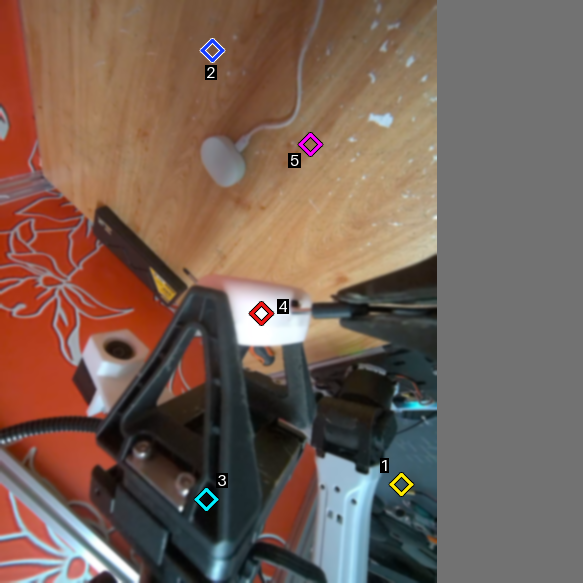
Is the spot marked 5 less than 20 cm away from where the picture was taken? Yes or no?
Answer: no
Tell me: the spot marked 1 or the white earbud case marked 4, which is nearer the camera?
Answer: the white earbud case marked 4
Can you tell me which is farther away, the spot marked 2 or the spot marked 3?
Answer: the spot marked 2
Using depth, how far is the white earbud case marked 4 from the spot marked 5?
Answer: 26.1 cm
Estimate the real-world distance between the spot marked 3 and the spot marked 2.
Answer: 39.1 cm
